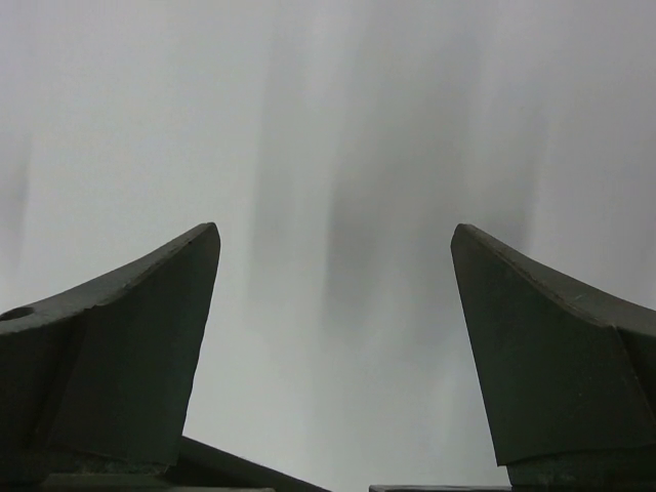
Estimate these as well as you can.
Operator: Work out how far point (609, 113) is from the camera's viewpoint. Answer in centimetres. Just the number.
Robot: 20.7
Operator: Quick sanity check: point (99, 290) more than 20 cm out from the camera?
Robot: no
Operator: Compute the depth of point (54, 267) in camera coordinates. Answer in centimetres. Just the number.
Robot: 33.2
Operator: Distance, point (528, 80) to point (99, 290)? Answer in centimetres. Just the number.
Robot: 23.6
